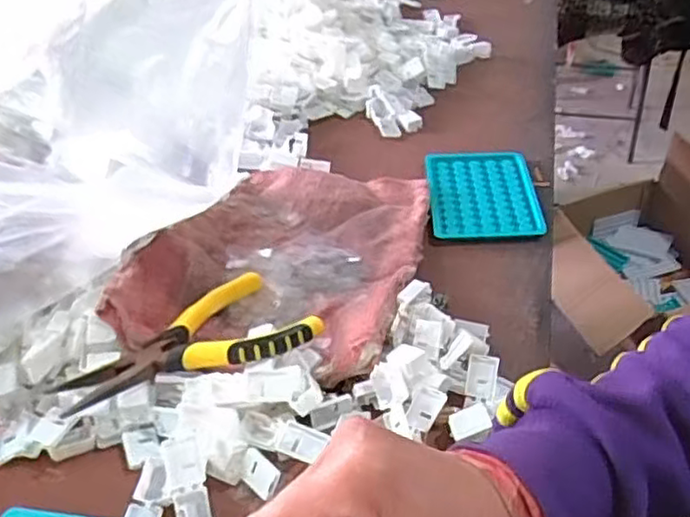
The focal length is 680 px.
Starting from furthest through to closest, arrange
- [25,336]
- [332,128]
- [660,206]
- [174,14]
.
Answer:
[660,206] > [332,128] > [25,336] > [174,14]

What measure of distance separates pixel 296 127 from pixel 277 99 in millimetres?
38

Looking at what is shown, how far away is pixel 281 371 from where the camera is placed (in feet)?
1.412

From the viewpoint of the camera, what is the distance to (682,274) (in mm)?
1471

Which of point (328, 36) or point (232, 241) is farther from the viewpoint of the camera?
point (328, 36)

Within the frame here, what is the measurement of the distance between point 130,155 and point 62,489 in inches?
9.07

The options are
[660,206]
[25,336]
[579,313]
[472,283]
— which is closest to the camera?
[25,336]

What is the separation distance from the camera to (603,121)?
6.375ft

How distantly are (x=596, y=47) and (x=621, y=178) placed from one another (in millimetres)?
532

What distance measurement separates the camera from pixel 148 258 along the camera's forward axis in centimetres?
48.4

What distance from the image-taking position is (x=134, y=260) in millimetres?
484

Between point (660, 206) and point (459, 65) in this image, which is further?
point (660, 206)

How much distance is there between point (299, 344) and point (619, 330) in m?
0.994

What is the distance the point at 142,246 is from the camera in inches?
19.35

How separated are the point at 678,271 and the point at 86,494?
139.3 centimetres

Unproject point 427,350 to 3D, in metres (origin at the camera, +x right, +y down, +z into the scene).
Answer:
(0.056, 0.062, 0.452)

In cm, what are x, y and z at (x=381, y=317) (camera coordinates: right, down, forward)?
(2.5, 4.0, 46.1)

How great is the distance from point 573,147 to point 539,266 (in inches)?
62.70

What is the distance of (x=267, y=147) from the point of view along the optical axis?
2.287ft

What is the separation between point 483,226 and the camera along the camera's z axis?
57.7cm

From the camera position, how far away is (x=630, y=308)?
129.1cm

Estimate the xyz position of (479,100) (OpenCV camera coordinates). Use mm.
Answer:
(154, -181, 768)
